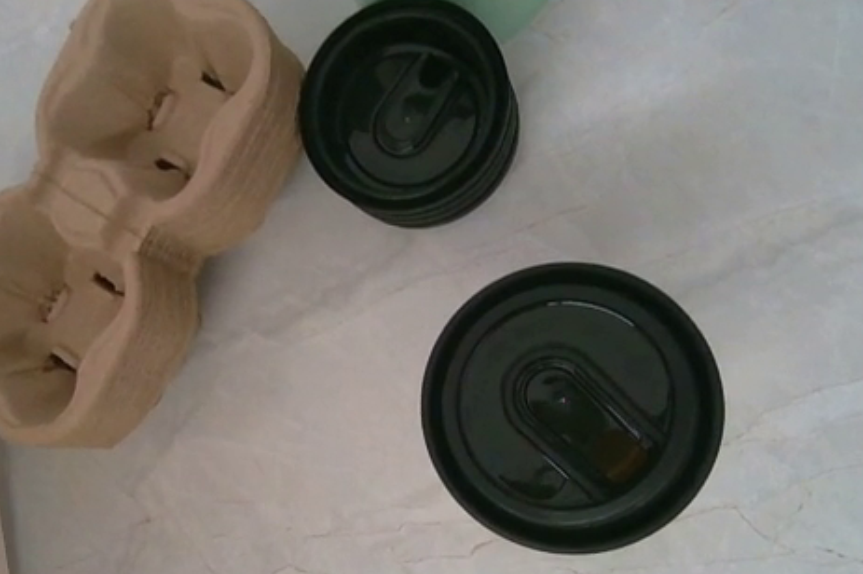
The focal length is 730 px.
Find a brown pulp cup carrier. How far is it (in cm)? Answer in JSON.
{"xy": [62, 317], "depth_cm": 36.0}
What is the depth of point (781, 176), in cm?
31.0
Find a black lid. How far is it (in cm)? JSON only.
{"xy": [571, 397], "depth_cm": 21.3}
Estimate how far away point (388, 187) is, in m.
0.320
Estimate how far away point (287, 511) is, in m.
0.364
